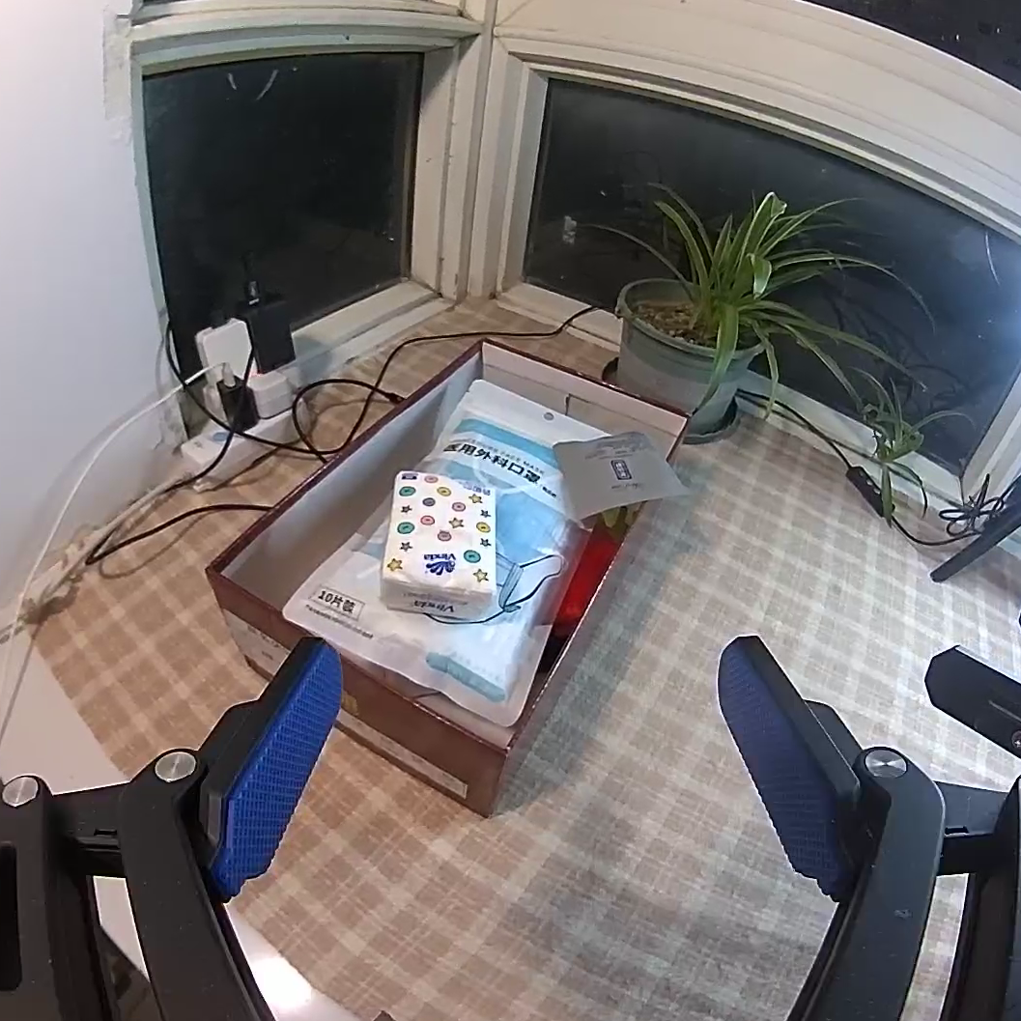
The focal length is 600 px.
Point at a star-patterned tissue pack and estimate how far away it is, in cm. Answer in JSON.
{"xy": [440, 545], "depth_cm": 27.6}
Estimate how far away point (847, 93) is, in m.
0.404
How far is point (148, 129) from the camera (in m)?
0.337
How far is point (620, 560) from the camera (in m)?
0.356
